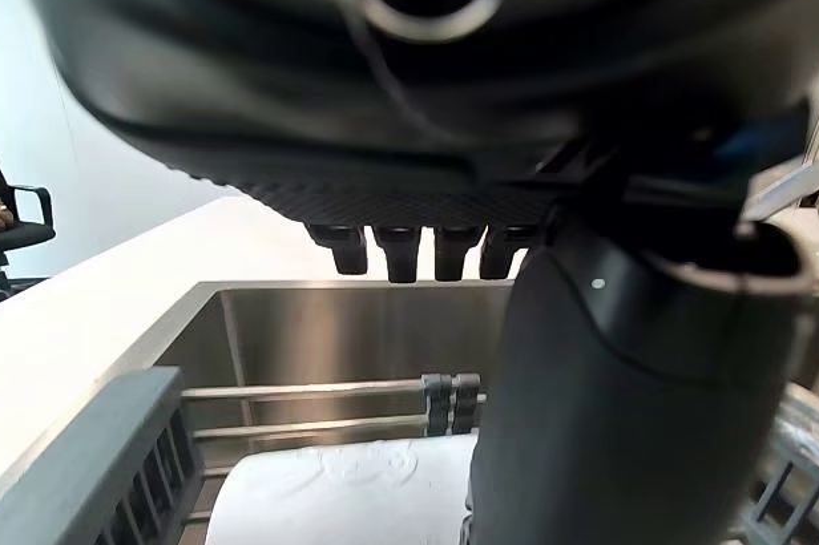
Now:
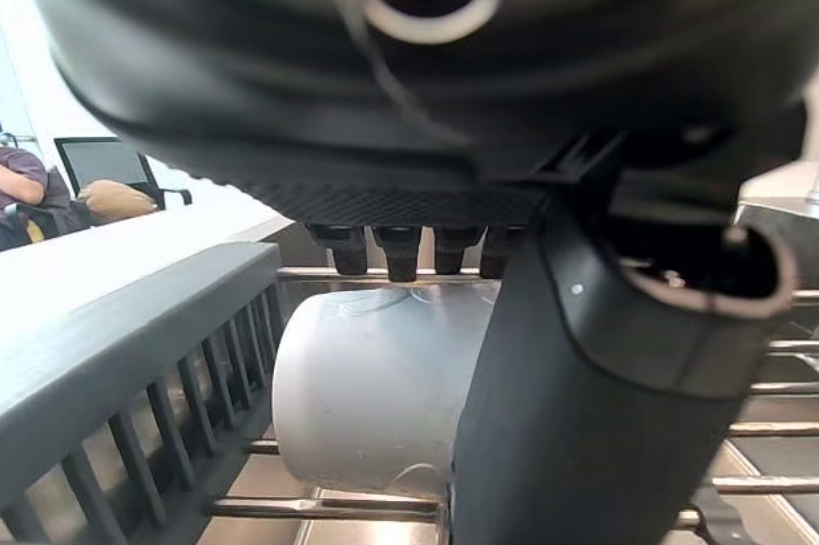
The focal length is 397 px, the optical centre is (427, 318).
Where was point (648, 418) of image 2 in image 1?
on the gripper
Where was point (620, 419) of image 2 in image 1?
on the gripper
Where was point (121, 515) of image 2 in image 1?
out of view
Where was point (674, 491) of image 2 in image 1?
on the gripper
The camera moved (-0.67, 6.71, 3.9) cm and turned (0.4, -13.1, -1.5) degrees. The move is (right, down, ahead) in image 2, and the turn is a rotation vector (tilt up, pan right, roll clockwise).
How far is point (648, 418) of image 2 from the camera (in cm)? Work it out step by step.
Same point in image 1: it moves with the camera, so can't triangulate
Depth by eye ≈ 4.7 cm
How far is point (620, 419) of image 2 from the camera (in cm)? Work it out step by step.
Same point in image 1: it moves with the camera, so can't triangulate
Depth by eye ≈ 4.8 cm
